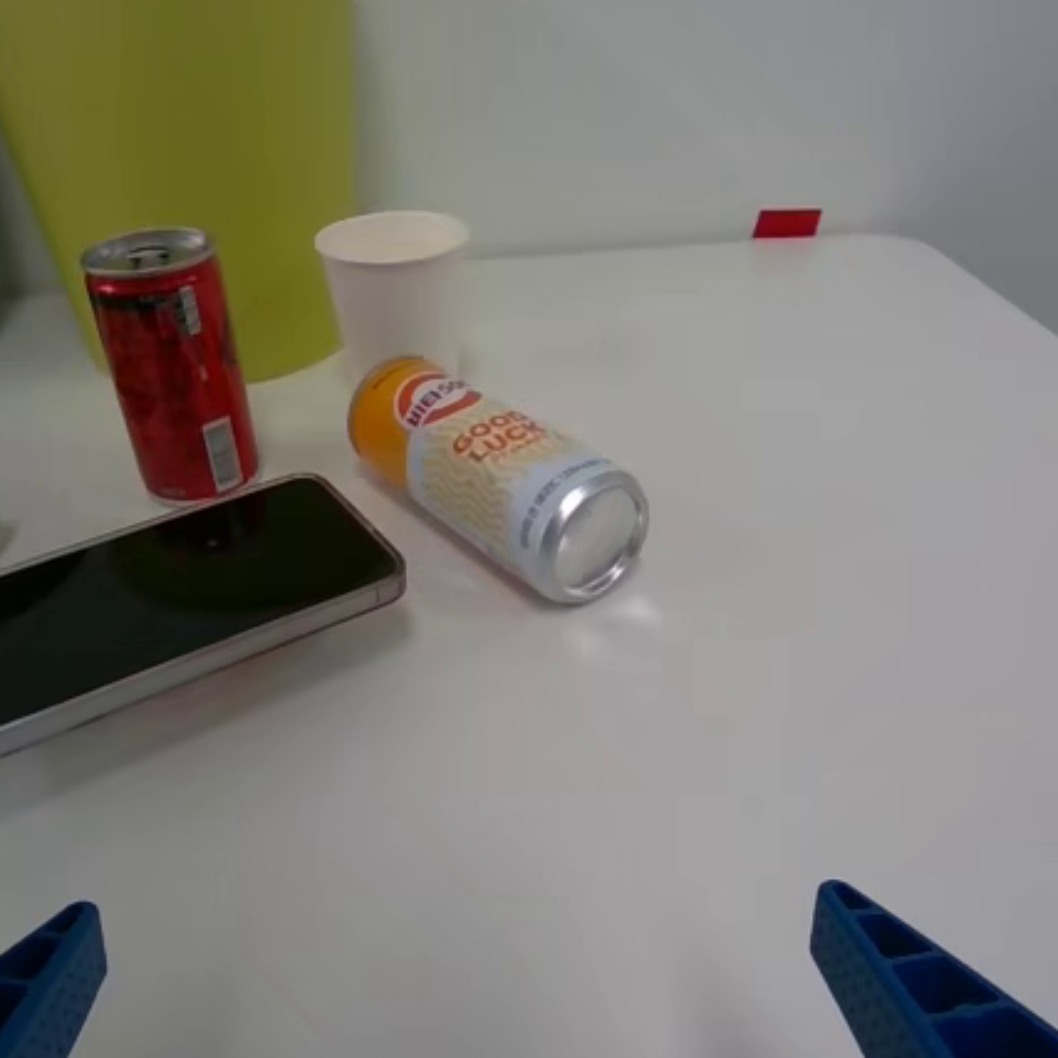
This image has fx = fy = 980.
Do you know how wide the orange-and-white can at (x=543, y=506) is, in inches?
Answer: About 2.0in.
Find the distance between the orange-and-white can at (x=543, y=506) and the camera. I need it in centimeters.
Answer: It's roughly 33.1cm from the lens.
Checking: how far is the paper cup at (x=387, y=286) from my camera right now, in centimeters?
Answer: About 42.7cm from the camera.
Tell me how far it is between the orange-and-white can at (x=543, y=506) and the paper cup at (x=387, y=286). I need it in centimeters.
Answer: It comes to 15.9cm.
